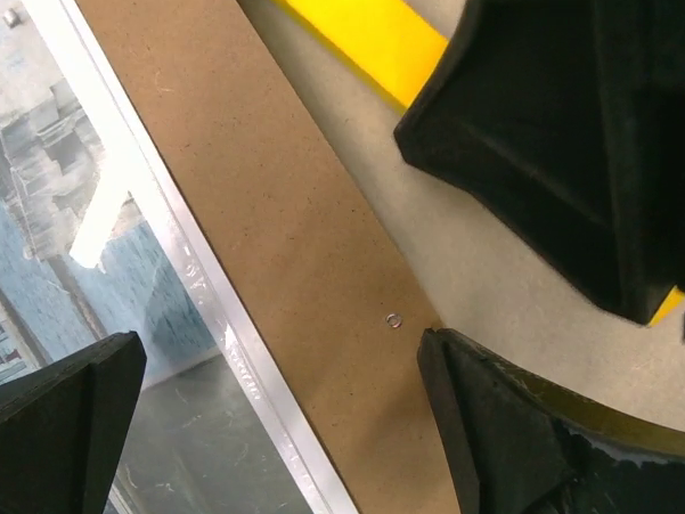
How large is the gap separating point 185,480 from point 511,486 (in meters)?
0.12

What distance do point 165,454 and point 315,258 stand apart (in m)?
0.09

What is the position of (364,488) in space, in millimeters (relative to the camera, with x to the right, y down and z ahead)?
(7, 80, 169)

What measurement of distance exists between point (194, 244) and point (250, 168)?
3.2 centimetres

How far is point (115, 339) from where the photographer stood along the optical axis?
5.10 inches

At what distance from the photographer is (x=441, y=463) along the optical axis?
0.17 meters

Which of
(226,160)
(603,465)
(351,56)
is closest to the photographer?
(603,465)

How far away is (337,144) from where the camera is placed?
0.16m

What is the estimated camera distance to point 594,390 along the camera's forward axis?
0.535 ft

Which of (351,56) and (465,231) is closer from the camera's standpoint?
(351,56)

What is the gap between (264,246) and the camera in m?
0.16

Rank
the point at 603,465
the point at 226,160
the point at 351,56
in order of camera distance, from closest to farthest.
the point at 603,465, the point at 351,56, the point at 226,160

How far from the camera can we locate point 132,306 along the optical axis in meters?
0.17

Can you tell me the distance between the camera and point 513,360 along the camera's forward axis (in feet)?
0.54

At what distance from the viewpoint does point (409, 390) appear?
164mm

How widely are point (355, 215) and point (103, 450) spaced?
0.10 metres

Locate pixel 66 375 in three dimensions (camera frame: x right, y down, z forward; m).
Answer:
(-0.059, 0.025, 0.099)

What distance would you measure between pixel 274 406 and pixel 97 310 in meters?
0.07

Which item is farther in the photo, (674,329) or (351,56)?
(674,329)

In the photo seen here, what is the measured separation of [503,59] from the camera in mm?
90

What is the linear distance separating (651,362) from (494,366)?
8.2cm

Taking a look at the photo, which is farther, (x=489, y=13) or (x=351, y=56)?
(x=351, y=56)

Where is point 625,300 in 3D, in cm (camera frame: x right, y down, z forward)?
(5.0, 0.8, 9.0)
